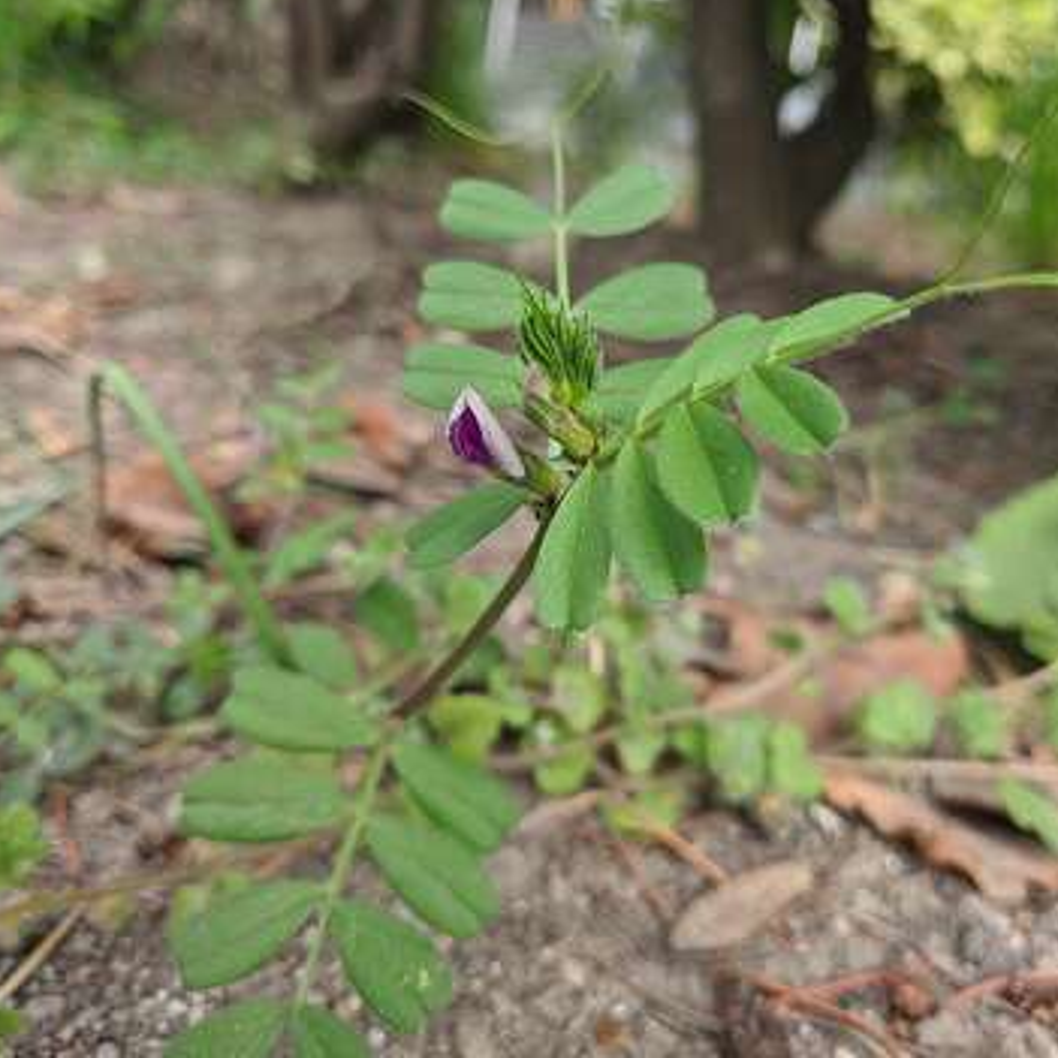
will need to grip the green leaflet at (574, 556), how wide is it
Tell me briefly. 0.3 inches
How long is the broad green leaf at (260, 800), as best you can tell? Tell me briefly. Roughly 0.8 inches at its longest.
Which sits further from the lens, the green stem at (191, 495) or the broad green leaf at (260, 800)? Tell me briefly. The green stem, by depth.
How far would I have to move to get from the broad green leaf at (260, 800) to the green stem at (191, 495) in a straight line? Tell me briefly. About 2.1 inches, straight-line.
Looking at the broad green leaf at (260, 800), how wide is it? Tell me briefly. About 0.4 inches across.
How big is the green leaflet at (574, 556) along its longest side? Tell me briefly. I'd say 0.7 inches.
